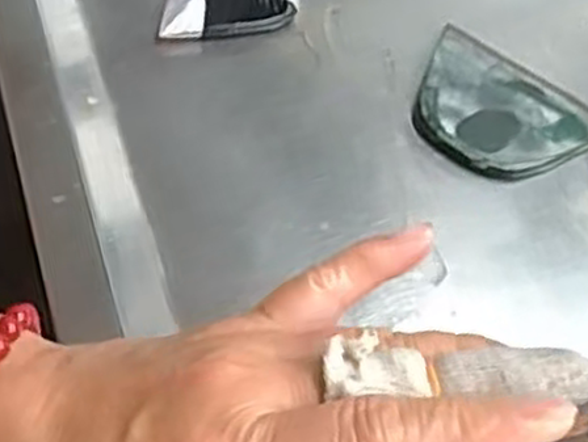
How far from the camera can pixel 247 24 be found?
0.423 metres

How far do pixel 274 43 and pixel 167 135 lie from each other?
0.068 meters

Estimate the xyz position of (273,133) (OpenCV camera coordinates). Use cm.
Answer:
(-0.9, -3.7, 39.7)

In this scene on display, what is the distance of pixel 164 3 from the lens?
0.426m

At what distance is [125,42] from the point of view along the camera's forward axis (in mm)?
420

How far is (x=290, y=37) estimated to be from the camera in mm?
426

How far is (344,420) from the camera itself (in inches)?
8.73

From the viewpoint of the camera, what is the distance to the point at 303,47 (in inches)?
16.67

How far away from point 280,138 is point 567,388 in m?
0.192

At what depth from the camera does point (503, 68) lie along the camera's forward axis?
16.45 inches

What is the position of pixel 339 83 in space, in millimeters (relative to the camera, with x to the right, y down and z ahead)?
(19, -60, 413)

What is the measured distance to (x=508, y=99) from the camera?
1.333 feet

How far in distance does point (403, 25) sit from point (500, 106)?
0.202 feet

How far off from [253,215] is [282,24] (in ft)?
0.328

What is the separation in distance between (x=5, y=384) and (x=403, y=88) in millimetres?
224

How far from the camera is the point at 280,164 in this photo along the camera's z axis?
0.392 metres

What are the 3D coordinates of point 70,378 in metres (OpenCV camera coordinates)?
(-0.062, 0.043, 0.258)
